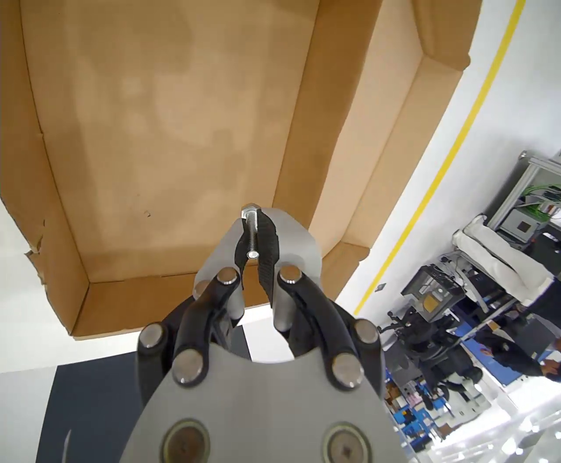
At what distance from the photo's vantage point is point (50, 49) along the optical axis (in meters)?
0.123

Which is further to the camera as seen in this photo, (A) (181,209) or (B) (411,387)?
(B) (411,387)

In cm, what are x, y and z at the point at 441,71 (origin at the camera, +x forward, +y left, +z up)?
(26.3, -23.2, 20.6)

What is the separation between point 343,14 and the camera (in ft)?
0.466

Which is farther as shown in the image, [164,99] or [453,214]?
[453,214]

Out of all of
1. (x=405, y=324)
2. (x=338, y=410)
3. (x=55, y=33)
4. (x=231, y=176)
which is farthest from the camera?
(x=405, y=324)

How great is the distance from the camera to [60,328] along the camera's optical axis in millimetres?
253

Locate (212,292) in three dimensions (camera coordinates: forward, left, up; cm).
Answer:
(8.1, 2.3, -2.6)

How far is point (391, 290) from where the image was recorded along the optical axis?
2.447 m

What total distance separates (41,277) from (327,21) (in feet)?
0.942

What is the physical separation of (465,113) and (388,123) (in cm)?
155.7

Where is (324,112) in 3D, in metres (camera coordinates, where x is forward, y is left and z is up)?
(0.171, -0.044, 0.091)

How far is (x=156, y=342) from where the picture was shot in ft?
0.219

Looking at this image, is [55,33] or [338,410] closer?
[338,410]

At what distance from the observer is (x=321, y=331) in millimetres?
67

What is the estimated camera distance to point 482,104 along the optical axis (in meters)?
1.239

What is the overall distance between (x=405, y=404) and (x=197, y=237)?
6.146m

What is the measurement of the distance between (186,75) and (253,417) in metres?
0.204

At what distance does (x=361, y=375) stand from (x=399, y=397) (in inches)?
244.59

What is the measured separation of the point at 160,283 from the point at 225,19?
0.259 meters

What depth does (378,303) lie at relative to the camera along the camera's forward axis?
256.9cm

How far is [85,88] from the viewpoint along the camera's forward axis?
5.59 inches

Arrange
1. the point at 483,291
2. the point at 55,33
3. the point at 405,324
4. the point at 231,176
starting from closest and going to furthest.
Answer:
the point at 55,33
the point at 231,176
the point at 483,291
the point at 405,324
